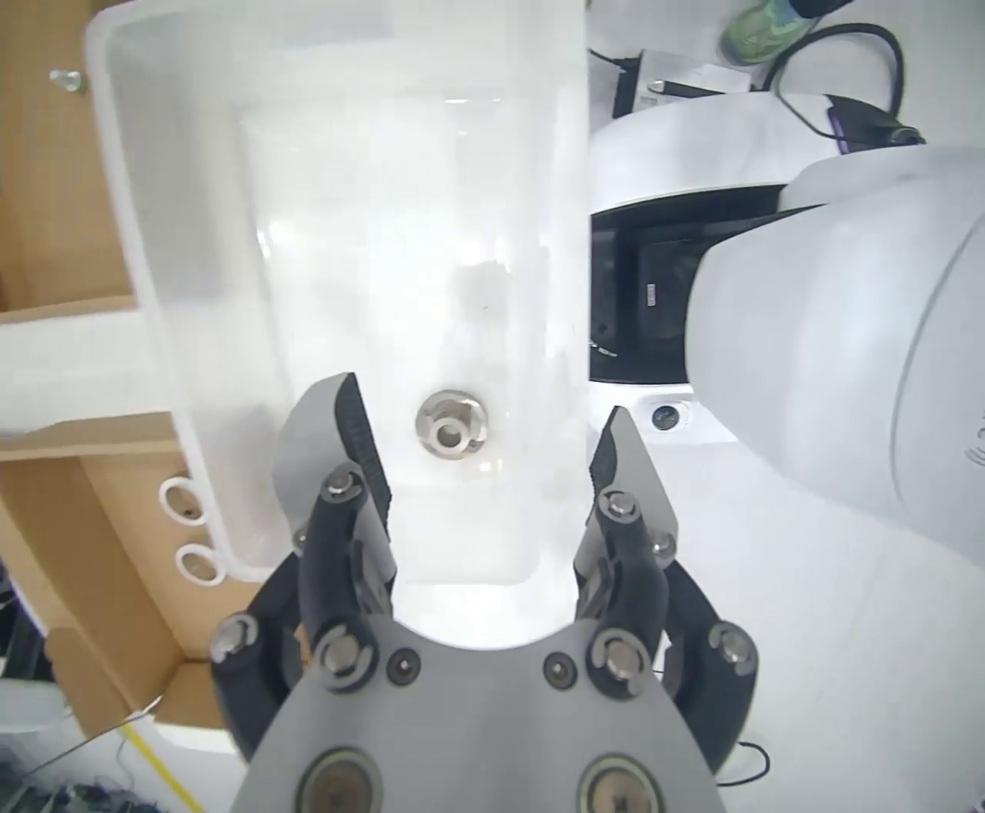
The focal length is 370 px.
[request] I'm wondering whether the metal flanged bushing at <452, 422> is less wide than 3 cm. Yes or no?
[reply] no
